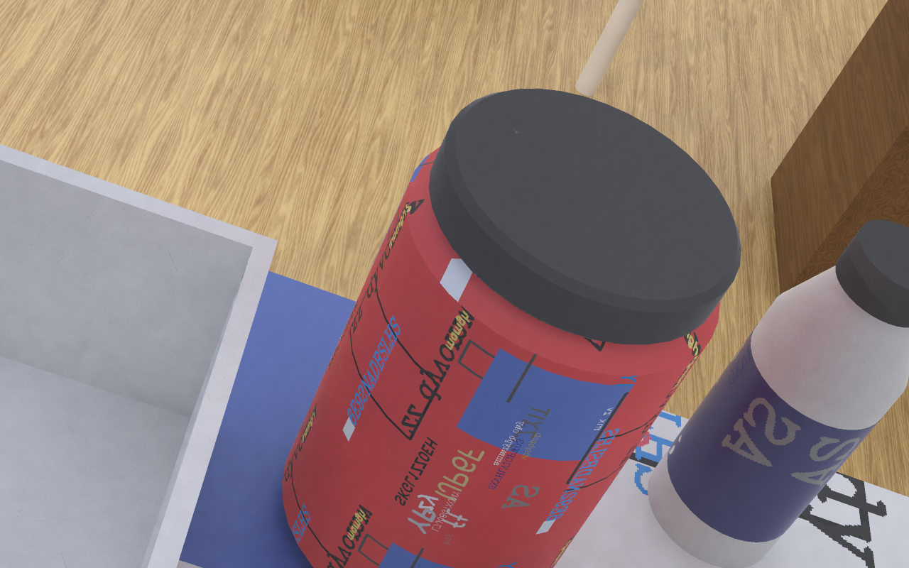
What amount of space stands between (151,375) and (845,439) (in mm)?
204

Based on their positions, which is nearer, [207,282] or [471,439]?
[471,439]

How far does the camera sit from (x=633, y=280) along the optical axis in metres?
0.331

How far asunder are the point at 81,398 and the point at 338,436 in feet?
0.286

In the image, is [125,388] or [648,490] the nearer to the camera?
[125,388]

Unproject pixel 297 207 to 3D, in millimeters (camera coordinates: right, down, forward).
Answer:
(-168, -81, 1557)

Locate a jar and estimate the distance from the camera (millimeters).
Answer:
(510, 339), 332 millimeters

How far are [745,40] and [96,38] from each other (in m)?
1.005

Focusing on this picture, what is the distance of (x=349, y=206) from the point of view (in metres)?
1.589

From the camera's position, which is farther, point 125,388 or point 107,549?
point 125,388

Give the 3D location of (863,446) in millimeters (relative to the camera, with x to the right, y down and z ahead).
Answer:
(451, 180, 1610)

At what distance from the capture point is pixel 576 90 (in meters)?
1.920

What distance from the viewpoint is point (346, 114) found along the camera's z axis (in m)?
1.705

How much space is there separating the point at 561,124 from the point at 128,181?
1186mm

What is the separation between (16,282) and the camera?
1.327ft

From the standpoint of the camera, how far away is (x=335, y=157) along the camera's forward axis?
5.385 ft

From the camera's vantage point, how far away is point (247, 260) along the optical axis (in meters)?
0.390

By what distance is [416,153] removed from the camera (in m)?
1.700
